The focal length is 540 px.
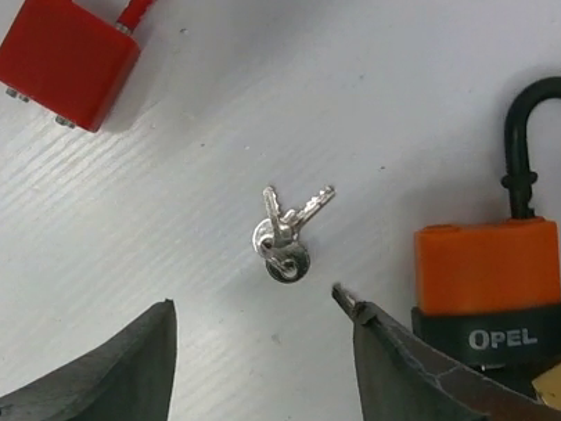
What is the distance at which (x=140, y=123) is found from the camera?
178 millimetres

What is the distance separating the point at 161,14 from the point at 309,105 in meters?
0.05

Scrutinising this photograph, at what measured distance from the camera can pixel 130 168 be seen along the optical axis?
7.11 inches

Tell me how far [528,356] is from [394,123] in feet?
0.27

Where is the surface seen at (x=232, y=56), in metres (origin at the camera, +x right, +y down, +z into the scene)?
(-0.015, -0.048, 0.174)

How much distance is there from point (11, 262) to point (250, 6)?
0.390ft

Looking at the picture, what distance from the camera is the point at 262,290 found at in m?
0.18

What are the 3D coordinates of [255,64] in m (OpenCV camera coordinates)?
(-0.008, -0.046, 0.174)

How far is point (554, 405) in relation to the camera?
170 millimetres

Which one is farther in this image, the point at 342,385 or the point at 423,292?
the point at 342,385

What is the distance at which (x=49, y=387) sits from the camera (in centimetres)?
8.5

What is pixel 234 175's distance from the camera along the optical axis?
17.9 cm

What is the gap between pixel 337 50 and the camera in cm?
17.2

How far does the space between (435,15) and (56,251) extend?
5.75 inches

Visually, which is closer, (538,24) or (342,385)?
(538,24)

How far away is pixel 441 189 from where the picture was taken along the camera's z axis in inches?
6.97

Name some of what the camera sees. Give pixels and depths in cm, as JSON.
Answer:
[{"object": "keys", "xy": [284, 240], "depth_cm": 18.1}, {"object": "orange padlock", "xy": [489, 270], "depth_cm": 16.0}]
